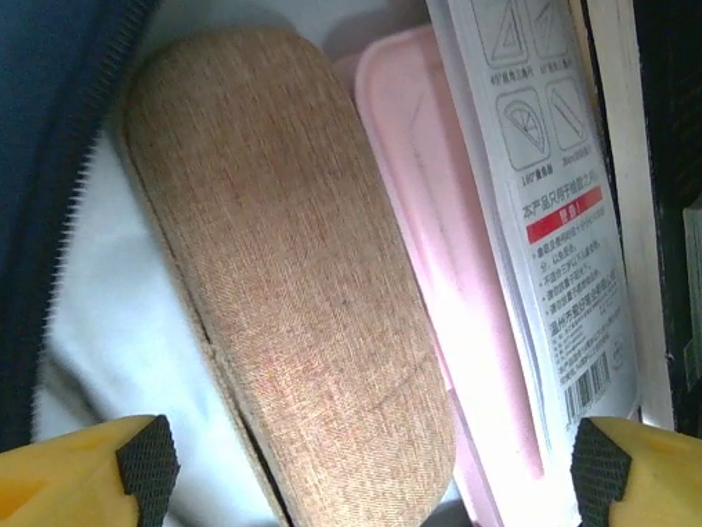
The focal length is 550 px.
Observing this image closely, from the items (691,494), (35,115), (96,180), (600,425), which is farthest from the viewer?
(96,180)

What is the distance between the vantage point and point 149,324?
0.584 ft

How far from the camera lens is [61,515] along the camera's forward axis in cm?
6.4

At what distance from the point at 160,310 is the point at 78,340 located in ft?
0.083

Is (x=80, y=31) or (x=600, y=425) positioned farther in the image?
(x=80, y=31)

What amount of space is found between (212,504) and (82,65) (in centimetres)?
14.6

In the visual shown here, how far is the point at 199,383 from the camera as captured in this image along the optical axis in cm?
18.8

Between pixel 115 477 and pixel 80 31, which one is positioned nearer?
pixel 115 477

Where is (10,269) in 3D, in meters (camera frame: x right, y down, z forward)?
(-0.075, 0.001, 0.121)

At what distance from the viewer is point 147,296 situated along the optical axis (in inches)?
6.97

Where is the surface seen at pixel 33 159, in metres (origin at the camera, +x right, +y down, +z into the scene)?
(-0.068, -0.022, 0.118)

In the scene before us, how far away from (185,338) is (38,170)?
0.081 m

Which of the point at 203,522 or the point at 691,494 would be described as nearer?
the point at 691,494

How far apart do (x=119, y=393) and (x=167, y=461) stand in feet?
0.292

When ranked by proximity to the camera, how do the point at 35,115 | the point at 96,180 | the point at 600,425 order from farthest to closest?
the point at 96,180, the point at 35,115, the point at 600,425

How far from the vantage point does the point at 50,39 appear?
0.389ft

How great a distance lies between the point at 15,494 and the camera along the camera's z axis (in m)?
0.073

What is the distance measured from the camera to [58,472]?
72 mm

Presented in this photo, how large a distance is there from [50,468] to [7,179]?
0.073 metres

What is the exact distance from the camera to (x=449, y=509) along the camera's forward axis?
24.3cm

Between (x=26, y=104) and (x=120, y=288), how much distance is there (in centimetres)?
6.9

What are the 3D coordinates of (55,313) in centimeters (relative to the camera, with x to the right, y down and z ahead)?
(-8.8, 1.5, 16.5)

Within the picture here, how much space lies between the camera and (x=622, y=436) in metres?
0.081
